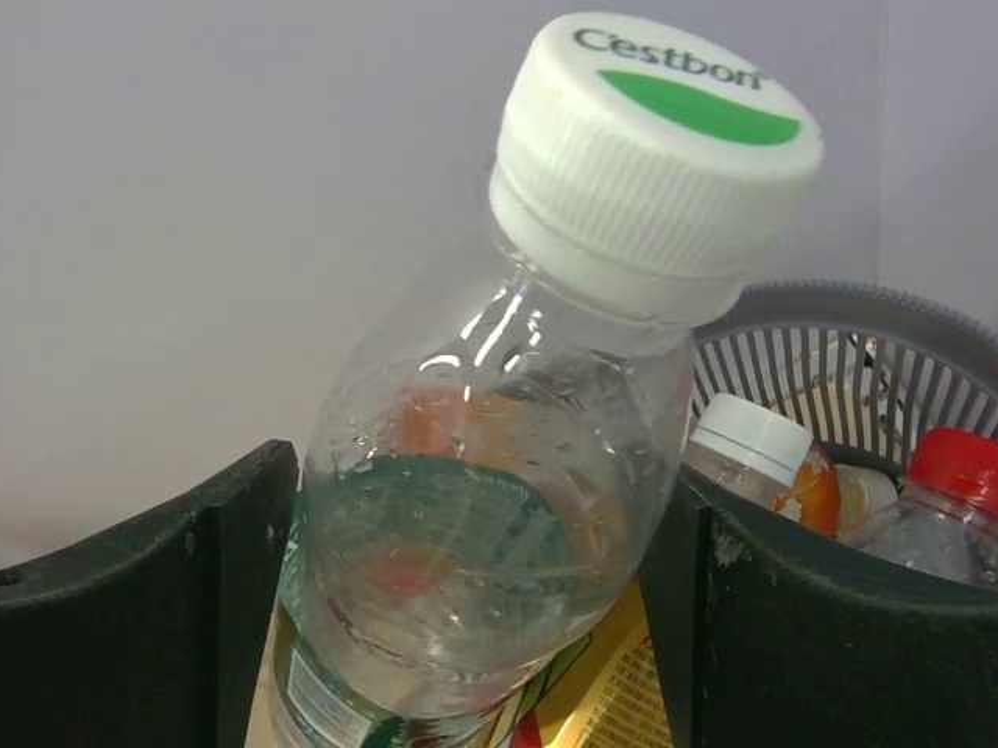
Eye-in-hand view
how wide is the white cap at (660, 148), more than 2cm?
yes

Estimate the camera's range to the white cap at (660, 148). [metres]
0.082

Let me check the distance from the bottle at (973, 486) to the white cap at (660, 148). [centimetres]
17.5

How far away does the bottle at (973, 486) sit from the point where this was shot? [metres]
0.192

